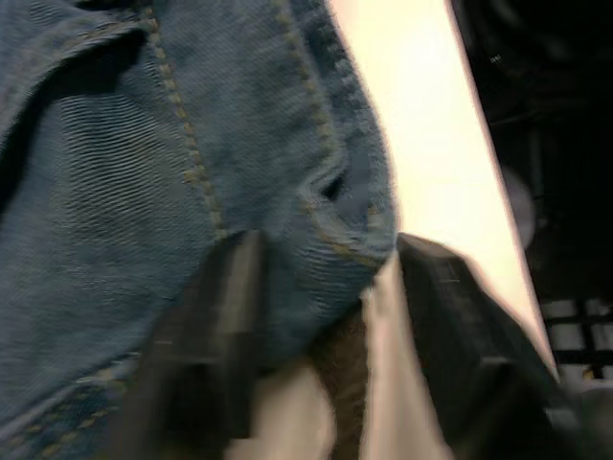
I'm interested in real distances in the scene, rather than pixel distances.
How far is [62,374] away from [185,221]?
42mm

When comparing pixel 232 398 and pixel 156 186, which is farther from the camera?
pixel 156 186

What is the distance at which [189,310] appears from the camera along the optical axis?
66 millimetres

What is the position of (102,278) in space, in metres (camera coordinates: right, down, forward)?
(-0.048, 0.012, 0.088)

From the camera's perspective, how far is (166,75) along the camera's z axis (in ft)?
0.346

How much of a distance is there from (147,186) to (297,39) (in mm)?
56

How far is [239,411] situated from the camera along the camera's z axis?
6.3 cm

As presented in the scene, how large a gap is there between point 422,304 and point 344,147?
0.045 meters

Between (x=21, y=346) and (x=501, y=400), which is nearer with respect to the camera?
(x=501, y=400)

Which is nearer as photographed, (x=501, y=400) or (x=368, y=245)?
(x=501, y=400)

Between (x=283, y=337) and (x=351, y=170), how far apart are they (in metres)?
0.046

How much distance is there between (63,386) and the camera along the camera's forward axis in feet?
0.252

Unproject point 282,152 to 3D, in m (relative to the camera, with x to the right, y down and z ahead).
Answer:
(-0.006, -0.020, 0.100)

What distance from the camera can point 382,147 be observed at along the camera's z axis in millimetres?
102

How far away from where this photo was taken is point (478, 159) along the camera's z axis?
145mm

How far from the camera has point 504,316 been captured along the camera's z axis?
6.8 cm

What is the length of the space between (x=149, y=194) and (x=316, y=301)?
0.169ft

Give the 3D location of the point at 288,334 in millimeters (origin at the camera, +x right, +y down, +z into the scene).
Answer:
(-4, 25, 88)

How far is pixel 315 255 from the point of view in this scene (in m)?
0.081

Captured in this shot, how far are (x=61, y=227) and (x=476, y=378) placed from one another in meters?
0.093

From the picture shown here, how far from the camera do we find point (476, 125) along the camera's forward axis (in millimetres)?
154
